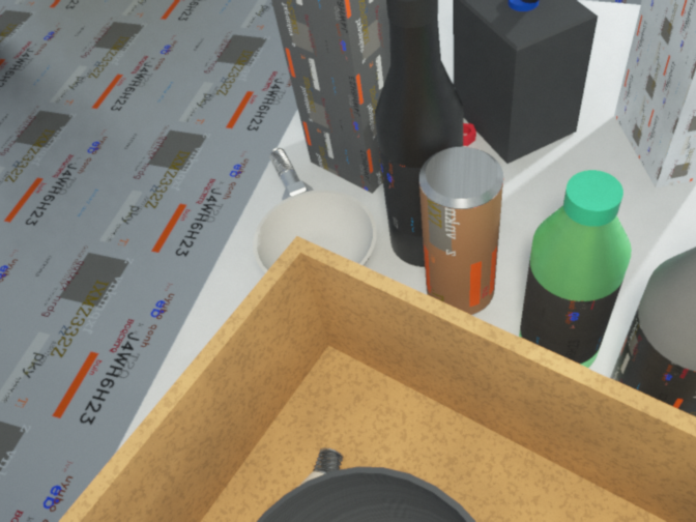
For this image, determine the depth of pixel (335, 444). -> Around 47.2 cm
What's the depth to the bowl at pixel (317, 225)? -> Around 58.5 cm
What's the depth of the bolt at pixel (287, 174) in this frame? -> Around 60.7 cm
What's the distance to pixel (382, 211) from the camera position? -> Around 59.4 cm
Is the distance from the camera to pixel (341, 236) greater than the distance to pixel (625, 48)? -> No
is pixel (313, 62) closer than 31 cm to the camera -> No
